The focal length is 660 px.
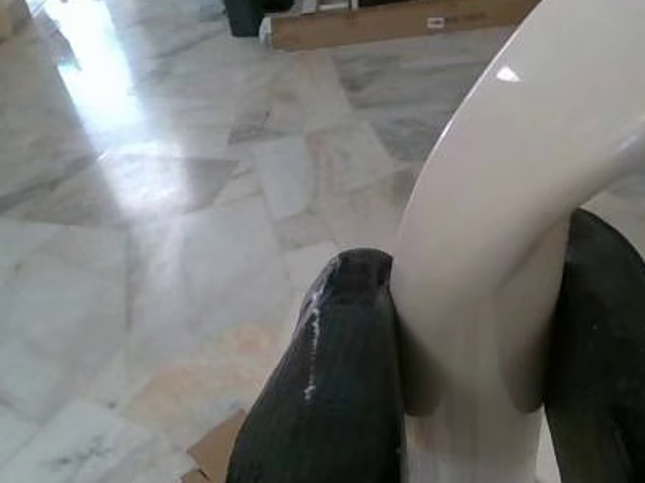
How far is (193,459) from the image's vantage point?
3.092 feet

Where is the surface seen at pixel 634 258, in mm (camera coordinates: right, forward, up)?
(38, 76, -2)

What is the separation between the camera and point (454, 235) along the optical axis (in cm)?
6.6

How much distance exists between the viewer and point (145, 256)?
135.1 centimetres

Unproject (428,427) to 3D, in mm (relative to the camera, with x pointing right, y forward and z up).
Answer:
(14, 85, -25)

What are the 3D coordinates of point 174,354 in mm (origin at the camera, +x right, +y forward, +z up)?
(-245, 1117, -188)

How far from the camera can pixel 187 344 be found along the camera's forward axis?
1.132 m

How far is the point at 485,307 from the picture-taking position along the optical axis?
0.220 ft

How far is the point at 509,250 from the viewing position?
0.205 ft

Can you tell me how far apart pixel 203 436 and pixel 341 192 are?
2.079ft

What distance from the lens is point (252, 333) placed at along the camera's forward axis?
3.691 feet

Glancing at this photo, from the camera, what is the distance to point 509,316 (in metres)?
0.068

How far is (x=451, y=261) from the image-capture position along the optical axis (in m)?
0.067
